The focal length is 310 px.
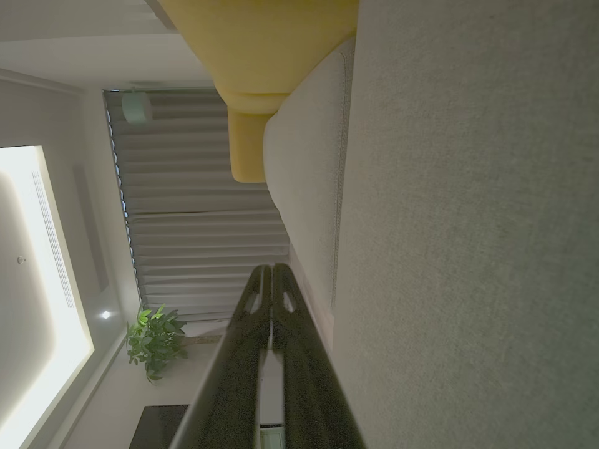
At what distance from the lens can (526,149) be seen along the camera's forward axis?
0.139 m

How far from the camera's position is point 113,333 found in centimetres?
368.8

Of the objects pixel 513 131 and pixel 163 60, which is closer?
pixel 513 131

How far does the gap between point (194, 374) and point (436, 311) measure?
356.6 centimetres

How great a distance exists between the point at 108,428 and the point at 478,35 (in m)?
3.526

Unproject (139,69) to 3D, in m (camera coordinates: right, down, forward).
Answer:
(-1.247, -1.212, 2.360)

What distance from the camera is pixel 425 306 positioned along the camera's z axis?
20.4 centimetres

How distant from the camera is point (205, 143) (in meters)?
3.569

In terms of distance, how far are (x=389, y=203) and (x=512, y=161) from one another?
0.371 feet

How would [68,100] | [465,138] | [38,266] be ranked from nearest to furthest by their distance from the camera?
[465,138], [38,266], [68,100]

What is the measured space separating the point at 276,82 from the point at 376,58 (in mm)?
969

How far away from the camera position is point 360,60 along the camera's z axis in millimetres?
346

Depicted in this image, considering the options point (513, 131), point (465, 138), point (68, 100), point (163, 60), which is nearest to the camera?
point (513, 131)

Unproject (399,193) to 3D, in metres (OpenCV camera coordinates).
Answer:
(0.074, -0.022, 0.239)

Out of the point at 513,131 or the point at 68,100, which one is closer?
the point at 513,131

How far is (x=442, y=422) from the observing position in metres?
0.185

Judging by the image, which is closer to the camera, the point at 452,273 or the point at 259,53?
the point at 452,273

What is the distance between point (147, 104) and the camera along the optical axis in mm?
2989

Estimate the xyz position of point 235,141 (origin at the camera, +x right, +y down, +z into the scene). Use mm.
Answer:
(-575, -736, 2768)

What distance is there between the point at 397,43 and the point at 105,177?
3.980 meters

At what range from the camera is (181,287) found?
399.0 centimetres

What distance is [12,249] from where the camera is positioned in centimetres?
232.4

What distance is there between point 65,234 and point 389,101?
359.4 centimetres
